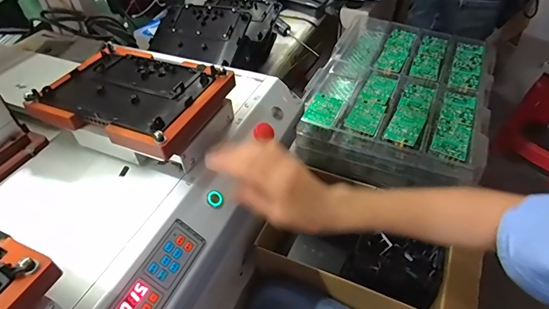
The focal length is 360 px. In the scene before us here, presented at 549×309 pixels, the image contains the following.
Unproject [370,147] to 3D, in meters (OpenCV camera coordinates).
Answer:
(0.183, -0.013, 0.688)

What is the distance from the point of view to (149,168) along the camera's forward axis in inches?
17.68

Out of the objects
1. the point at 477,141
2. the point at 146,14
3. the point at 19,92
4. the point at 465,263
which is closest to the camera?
the point at 19,92

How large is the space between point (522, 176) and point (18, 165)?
162.2 cm

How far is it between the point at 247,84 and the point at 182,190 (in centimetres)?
22.0

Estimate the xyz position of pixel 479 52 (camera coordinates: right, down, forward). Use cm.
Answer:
(49.2, -24.5, 87.1)

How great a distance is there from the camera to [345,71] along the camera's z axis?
34.93 inches

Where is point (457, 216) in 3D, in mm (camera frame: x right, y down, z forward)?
(220, 74, 436)

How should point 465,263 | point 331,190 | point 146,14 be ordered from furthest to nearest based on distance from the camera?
1. point 146,14
2. point 465,263
3. point 331,190

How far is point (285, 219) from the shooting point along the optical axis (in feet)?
1.351

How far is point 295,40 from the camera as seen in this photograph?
96.5 cm

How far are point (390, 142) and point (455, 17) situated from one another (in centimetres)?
49.6

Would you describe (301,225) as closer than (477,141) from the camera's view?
Yes

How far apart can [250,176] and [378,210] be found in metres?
0.160

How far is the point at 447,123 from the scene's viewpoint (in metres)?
0.705

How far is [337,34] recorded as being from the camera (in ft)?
3.600

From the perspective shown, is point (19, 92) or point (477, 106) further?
point (477, 106)

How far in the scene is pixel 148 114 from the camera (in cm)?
43.1

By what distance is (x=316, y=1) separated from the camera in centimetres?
109.8

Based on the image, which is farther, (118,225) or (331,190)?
(331,190)

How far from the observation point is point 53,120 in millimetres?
450

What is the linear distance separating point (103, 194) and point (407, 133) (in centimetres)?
53.0

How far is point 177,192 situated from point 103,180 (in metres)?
0.096
